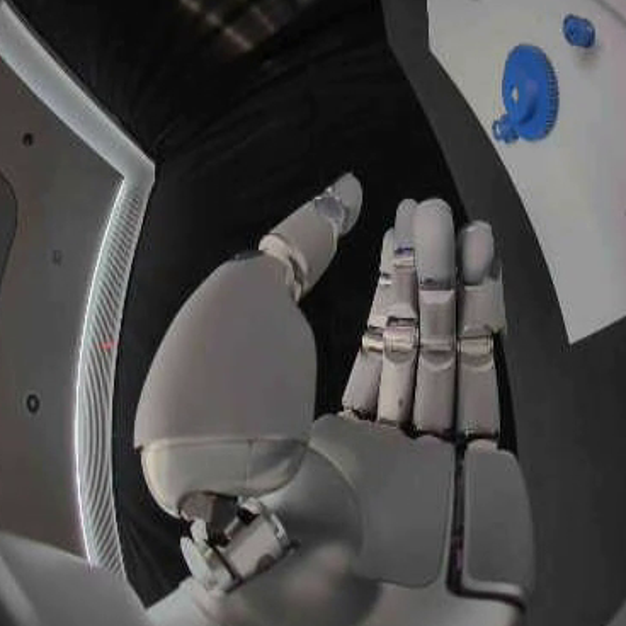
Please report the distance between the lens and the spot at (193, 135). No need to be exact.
122 centimetres.
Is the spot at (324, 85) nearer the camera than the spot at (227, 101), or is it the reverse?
The spot at (324, 85).
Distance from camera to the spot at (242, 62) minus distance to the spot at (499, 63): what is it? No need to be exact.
76 centimetres.
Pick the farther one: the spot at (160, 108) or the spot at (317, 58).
The spot at (160, 108).
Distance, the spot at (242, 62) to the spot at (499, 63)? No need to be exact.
124 centimetres.
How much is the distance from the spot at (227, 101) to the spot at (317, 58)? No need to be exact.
55 centimetres.
